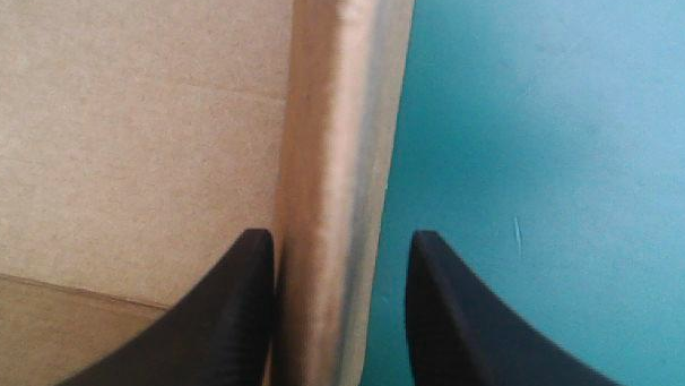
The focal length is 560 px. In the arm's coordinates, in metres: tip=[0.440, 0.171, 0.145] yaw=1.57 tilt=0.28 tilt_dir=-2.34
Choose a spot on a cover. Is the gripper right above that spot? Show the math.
Cover: at (561, 104)
Spot straight below the gripper: (340, 270)
Gap right in the picture: about 0.053 m
Gap up in the picture: about 0.032 m
Picture right, in the arm's axes = (cos(yaw), sin(yaw)) = (cos(1.57), sin(1.57)) = (0.001, 1.000)
Picture up, in the arm's axes = (-sin(yaw), cos(yaw)) = (-1.000, 0.001)
Move = gap right * picture right + gap up * picture up = 0.053 * (0.001, 1.000) + 0.032 * (-1.000, 0.001) = (-0.032, 0.053) m
Target = tip + move = (0.440, 0.171) + (-0.032, 0.053) = (0.408, 0.224) m
Distance to move = sqrt((-0.032)^2 + 0.053^2) = 0.062 m
Lined up (within 0.02 m)? 0.062 >= 0.02, so no
